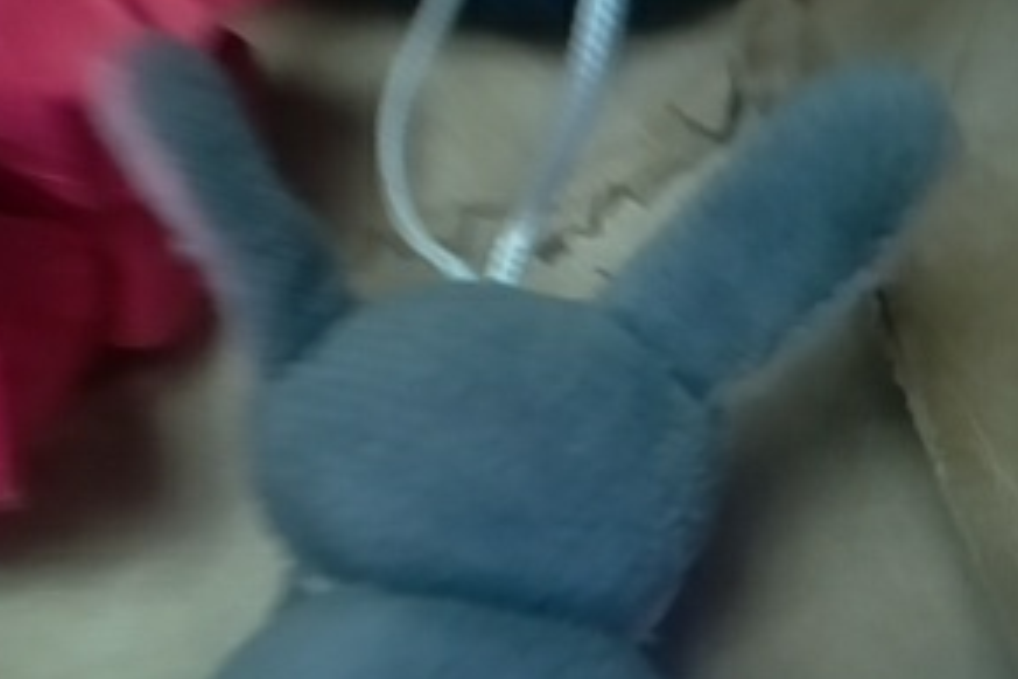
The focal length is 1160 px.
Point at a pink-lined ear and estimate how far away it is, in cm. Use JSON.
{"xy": [180, 134], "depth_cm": 8.7}
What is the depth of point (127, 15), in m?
0.093
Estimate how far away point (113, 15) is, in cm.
9.3
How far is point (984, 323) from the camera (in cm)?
10.5
